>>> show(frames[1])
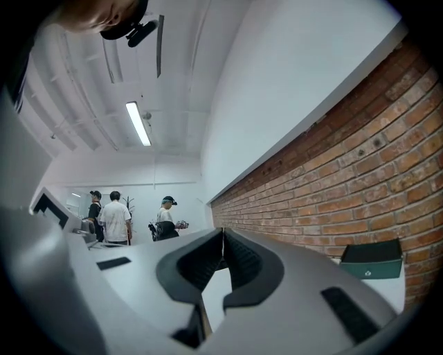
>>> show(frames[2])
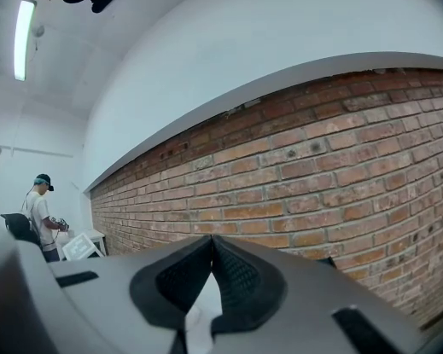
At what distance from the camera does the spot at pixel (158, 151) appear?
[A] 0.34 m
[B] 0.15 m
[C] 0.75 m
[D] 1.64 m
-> [C] 0.75 m
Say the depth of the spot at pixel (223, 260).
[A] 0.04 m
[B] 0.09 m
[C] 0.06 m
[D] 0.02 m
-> [B] 0.09 m
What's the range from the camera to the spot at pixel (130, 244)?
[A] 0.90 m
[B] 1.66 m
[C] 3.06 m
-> [A] 0.90 m
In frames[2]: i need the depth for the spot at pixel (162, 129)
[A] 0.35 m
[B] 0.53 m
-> [B] 0.53 m
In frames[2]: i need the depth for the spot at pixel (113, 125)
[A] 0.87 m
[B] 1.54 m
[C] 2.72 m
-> [A] 0.87 m
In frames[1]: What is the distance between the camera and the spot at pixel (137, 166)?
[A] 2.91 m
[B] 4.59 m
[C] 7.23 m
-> [A] 2.91 m
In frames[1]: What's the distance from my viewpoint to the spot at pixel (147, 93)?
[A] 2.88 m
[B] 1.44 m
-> [B] 1.44 m
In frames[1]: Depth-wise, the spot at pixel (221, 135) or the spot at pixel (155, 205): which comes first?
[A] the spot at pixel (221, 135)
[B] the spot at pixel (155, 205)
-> [A] the spot at pixel (221, 135)
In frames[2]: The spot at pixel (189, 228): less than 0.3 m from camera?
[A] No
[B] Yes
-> [A] No
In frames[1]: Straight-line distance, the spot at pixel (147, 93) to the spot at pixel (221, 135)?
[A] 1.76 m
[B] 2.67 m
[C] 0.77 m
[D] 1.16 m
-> [A] 1.76 m
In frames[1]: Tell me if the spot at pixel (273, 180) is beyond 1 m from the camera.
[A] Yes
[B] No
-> [B] No
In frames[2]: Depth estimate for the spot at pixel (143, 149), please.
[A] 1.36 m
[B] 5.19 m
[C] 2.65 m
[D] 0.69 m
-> [D] 0.69 m
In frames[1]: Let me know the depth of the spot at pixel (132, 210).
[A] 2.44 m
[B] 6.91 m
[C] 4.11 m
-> [A] 2.44 m
